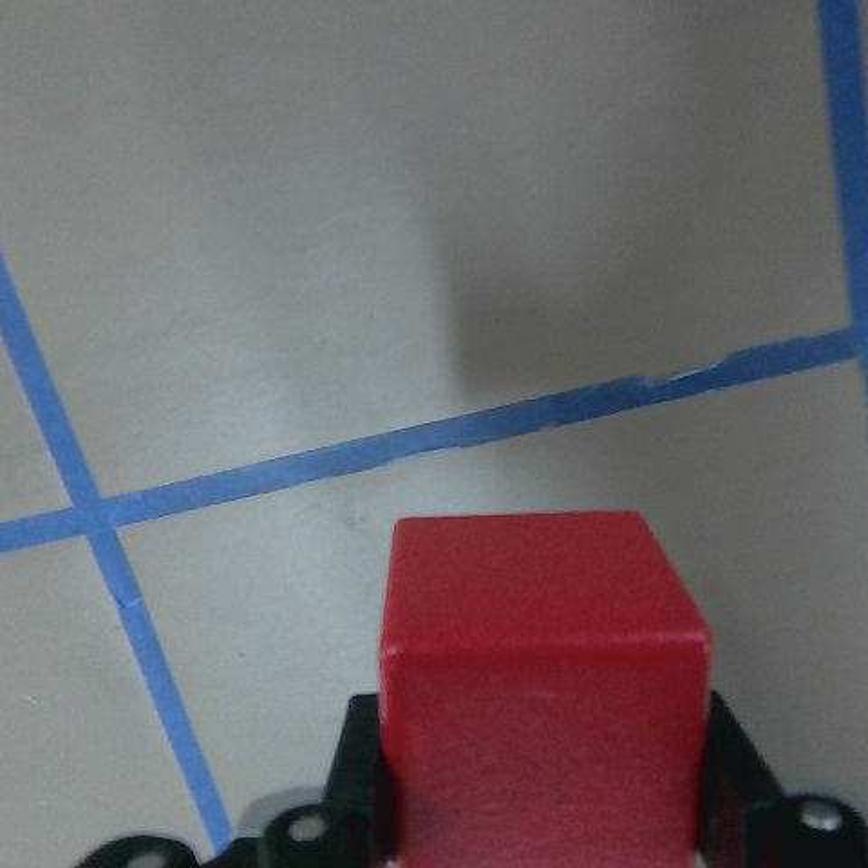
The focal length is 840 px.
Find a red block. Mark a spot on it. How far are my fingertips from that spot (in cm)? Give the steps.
Where the fingertips would meet: pixel (532, 737), depth ~ 16.0 cm
Red block: pixel (545, 650), depth ~ 12.4 cm
Forward = object depth - fingertip depth = 12.4 - 16.0 = -3.6 cm
Right of the fingertips ~ -0.1 cm
Down from the fingertips ~ -2.6 cm
Distance = sqrt(forward**2 + right**2 + down**2) = sqrt((-3.6)**2 + (-0.1)**2 + (-2.6)**2) = 4.4 cm
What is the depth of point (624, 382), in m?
0.242
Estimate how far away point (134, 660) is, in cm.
28.3
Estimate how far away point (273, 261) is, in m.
0.238
